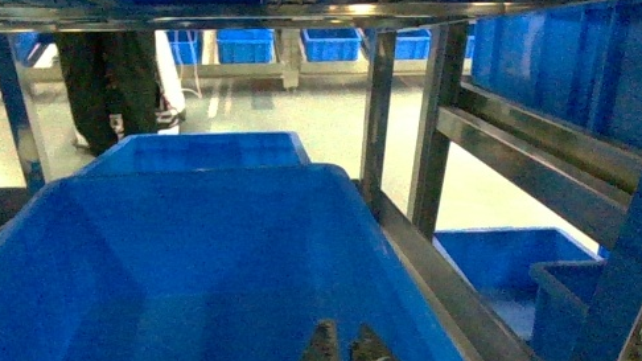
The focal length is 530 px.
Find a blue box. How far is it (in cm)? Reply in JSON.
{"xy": [185, 152], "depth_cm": 109.0}
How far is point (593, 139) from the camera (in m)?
0.588
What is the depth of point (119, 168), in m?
0.942
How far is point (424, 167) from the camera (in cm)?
103.1
